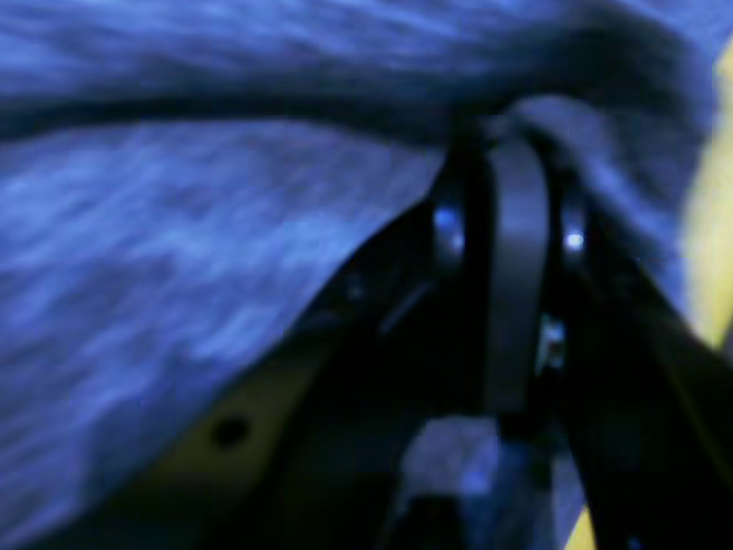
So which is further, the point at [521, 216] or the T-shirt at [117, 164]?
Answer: It would be the T-shirt at [117, 164].
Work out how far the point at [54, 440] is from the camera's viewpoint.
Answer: It's roughly 11.6 cm from the lens.
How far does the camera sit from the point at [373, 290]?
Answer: Roughly 8.8 cm.
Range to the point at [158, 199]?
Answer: Somewhere near 12.0 cm.
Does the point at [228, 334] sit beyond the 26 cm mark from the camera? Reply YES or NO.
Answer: NO.
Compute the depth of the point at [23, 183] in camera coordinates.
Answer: Approximately 11.5 cm.
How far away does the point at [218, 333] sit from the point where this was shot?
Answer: The point at [218, 333] sits about 12.2 cm away.
